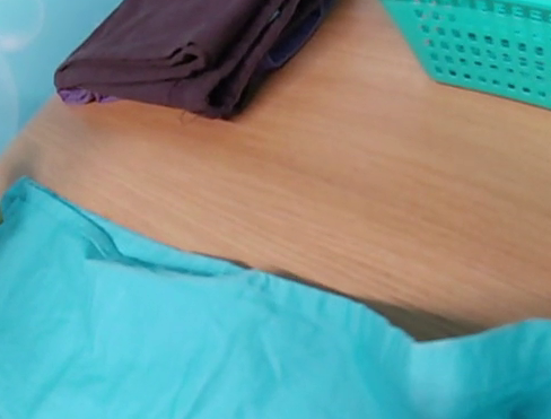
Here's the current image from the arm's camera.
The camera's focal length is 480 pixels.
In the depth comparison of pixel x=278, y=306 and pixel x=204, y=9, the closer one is pixel x=278, y=306.
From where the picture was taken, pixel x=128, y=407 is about 10 in away.
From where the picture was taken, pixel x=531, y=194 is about 10 in away.
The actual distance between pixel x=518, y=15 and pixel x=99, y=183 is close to 14 in.
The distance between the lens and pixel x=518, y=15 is 8 in.
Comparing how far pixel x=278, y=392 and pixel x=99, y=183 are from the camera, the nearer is pixel x=278, y=392.
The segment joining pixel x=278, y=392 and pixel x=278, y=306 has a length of 2 in.
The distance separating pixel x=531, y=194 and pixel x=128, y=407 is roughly 10 in.
